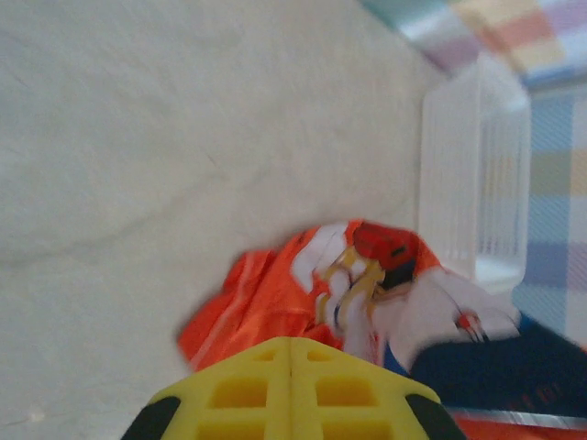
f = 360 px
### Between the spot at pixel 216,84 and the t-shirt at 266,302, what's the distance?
approx. 21.1 centimeters

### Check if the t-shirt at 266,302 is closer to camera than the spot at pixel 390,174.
yes

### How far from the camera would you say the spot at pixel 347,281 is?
approx. 38.4 centimeters

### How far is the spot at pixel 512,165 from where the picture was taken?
approx. 67.9 centimeters

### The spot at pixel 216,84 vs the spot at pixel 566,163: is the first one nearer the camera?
yes

